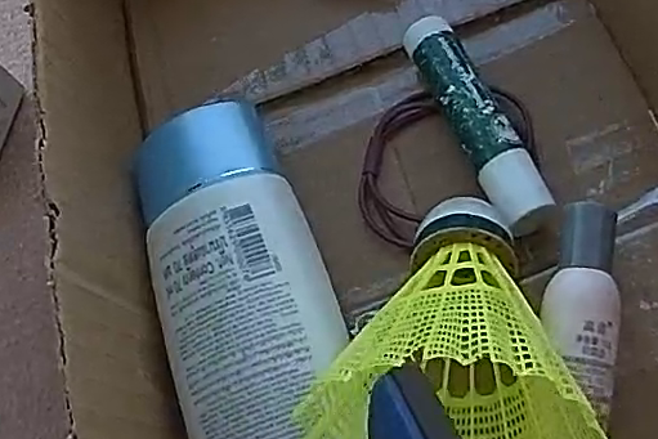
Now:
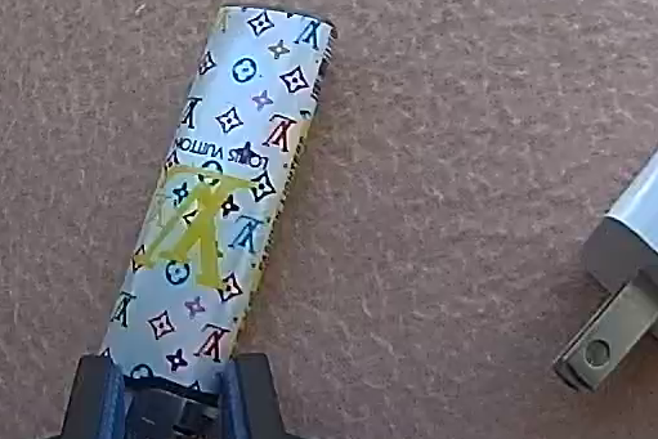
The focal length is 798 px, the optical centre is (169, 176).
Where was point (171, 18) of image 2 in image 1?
out of view
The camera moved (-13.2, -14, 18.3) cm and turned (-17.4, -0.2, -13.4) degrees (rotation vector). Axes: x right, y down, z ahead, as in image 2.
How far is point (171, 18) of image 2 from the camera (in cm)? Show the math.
Match in image 1: out of view, so can't triangulate
Depth by eye ≈ 15.5 cm
